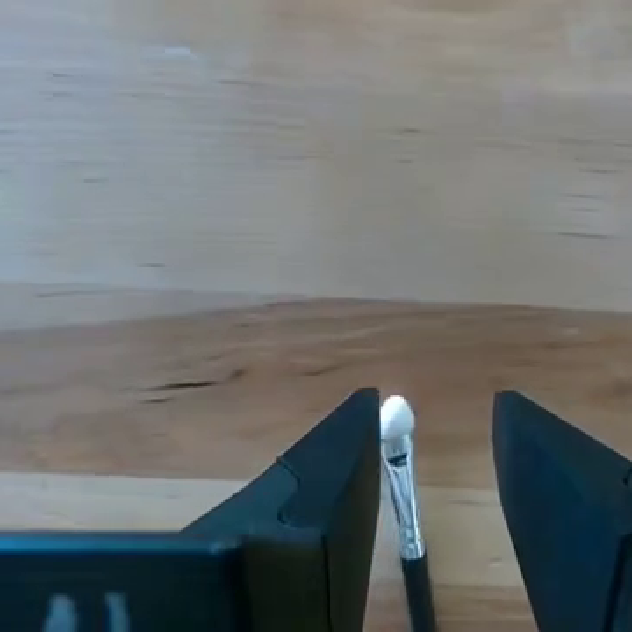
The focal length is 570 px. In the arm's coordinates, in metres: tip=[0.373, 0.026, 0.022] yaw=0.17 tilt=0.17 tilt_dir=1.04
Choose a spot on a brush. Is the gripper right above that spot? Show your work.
Brush: at (395, 413)
Where the gripper would land: (430, 388)
Gap right in the image ≈ -0.008 m
Gap up in the image ≈ -0.006 m
Image right, in the arm's axes = (cos(yaw), sin(yaw)) = (cos(0.17), sin(0.17)) = (0.986, 0.169)
Image up, in the arm's axes = (-sin(yaw), cos(yaw)) = (-0.169, 0.986)
Move = gap right × image right + gap up × image up = -0.008 × (0.986, 0.169) + (-0.006) × (-0.169, 0.986) = (-0.007, -0.007) m
Goal = tip + move = (0.373, 0.026) + (-0.007, -0.007) = (0.366, 0.019) m
Length of the move = √((-0.007)² + (-0.007)²) = 0.010 m
Lined up (within 0.02 m)? 0.010 < 0.02, so yes
